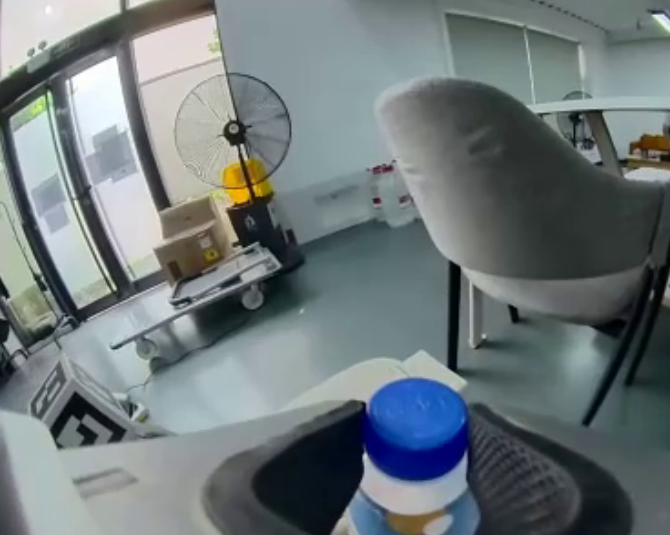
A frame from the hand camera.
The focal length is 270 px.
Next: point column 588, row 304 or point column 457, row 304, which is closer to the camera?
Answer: point column 588, row 304
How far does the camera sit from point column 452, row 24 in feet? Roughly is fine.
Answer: 8 feet
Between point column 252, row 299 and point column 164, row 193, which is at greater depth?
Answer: point column 164, row 193
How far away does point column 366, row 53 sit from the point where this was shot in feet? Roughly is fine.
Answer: 8 feet
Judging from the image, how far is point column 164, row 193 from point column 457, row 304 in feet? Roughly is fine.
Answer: 10 feet
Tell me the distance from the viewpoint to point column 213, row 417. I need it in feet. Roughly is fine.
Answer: 3 feet
